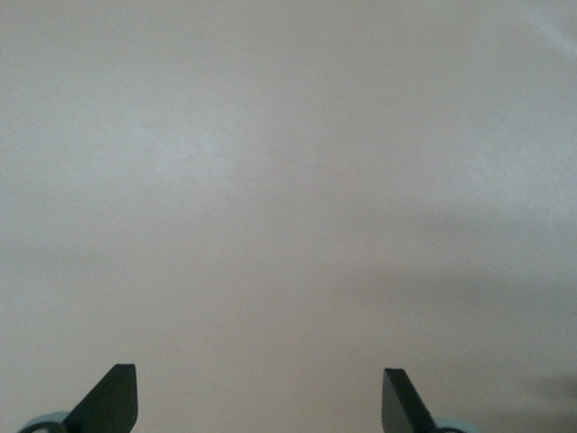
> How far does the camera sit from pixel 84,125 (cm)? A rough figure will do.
60 cm
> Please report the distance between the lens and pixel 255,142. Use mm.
595 mm
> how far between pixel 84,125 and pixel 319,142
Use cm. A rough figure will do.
34 cm
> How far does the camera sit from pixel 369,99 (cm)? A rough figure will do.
58 cm
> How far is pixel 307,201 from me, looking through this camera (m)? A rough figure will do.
0.60 m
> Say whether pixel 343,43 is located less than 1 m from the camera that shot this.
yep
